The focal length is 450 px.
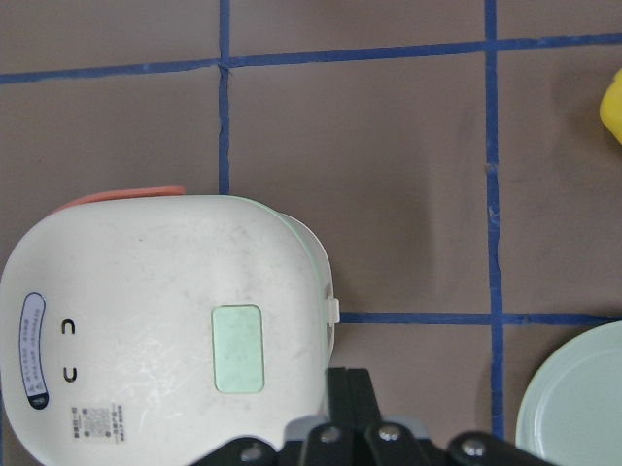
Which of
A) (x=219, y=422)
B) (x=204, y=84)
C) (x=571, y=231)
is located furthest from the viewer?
(x=204, y=84)

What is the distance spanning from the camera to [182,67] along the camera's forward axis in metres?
0.43

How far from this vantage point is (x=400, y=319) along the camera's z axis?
40.6 cm

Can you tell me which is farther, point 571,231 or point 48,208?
point 48,208

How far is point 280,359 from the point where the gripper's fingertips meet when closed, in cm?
8.0

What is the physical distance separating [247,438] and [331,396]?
3.6 centimetres

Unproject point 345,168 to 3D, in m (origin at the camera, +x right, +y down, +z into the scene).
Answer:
(0.026, -0.057, 0.414)

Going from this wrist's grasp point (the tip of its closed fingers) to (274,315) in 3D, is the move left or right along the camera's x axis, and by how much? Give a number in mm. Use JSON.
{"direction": "left", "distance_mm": 33}

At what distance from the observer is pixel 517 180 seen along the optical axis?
39.4 centimetres

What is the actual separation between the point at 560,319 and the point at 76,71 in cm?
51.5

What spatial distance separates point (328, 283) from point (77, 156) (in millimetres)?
296

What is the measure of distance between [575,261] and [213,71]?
0.37 m

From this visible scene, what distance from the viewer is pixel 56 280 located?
9.66 inches

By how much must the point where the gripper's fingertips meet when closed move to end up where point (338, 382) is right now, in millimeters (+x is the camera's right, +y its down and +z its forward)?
(-4, -10, -13)

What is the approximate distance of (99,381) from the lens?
240 mm

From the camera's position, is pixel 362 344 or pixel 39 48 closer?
pixel 362 344

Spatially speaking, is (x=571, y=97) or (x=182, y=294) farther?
(x=571, y=97)

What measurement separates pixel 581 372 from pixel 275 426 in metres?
0.28

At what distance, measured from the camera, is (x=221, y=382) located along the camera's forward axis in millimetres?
233

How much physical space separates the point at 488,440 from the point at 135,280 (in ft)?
0.63

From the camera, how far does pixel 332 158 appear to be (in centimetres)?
41.5

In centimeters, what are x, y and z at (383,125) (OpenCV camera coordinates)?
(6.1, -9.5, 41.0)

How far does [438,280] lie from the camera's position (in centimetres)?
40.2

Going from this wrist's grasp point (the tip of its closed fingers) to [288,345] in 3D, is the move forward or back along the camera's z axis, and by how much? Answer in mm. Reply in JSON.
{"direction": "forward", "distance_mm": 74}

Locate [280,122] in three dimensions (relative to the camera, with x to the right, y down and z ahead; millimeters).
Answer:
(-34, -101, 422)

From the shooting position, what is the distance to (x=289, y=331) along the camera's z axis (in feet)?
0.77

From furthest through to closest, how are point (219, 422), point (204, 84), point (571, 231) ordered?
1. point (204, 84)
2. point (571, 231)
3. point (219, 422)
